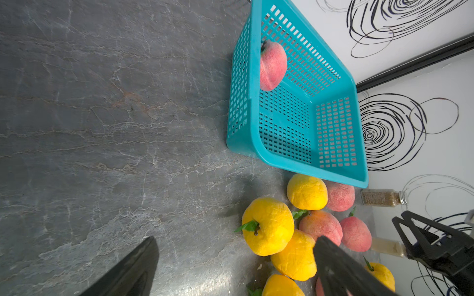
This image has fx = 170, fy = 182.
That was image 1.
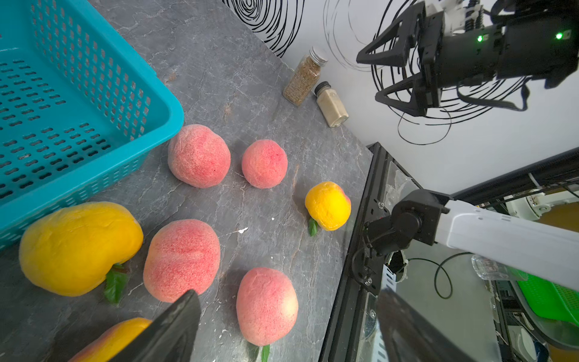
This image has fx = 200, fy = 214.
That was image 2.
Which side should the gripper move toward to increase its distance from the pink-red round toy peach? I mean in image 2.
Right

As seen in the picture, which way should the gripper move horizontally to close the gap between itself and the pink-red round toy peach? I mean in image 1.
Right

